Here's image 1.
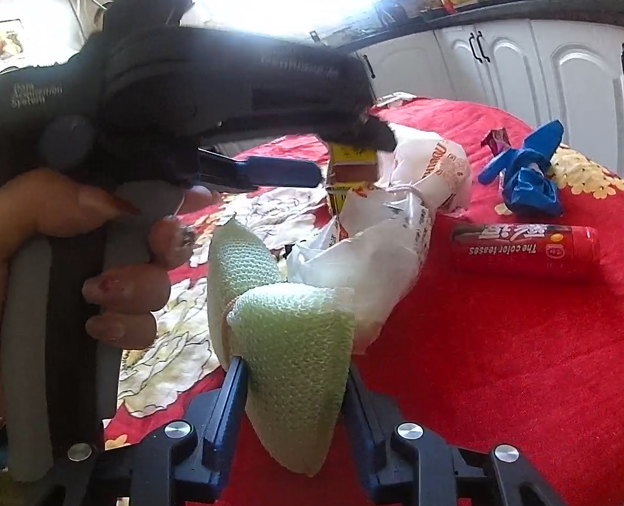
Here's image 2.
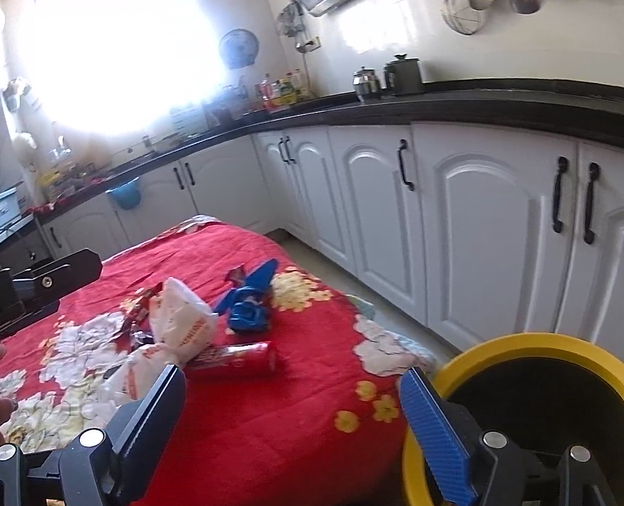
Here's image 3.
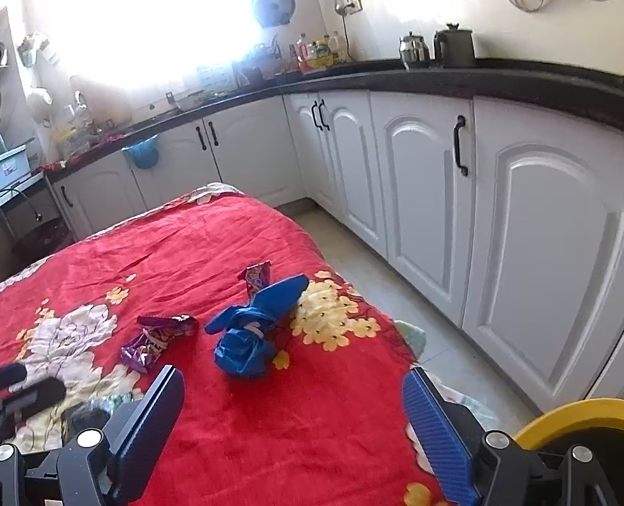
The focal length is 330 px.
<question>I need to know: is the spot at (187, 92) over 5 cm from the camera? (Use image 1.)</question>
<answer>yes</answer>
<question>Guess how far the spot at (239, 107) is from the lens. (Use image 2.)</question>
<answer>204.4 cm</answer>
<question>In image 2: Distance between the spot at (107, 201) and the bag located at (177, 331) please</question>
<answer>154.6 cm</answer>
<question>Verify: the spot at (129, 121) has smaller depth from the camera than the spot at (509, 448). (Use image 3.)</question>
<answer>no</answer>
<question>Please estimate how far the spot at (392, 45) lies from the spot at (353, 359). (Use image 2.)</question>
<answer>146.6 cm</answer>
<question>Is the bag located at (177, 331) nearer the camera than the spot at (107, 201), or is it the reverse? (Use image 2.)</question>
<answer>the bag located at (177, 331)</answer>
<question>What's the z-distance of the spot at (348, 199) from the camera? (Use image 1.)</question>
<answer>17.3 cm</answer>
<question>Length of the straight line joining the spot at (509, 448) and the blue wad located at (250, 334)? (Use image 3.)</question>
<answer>20.5 cm</answer>
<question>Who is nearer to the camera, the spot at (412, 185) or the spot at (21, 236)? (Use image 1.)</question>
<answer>the spot at (21, 236)</answer>
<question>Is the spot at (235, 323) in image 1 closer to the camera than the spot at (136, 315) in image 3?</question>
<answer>yes</answer>
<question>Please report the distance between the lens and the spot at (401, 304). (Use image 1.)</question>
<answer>18.9 cm</answer>
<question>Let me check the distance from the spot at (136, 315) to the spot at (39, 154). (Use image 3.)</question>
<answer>174.1 cm</answer>
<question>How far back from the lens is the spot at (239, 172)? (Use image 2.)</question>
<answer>174.2 cm</answer>
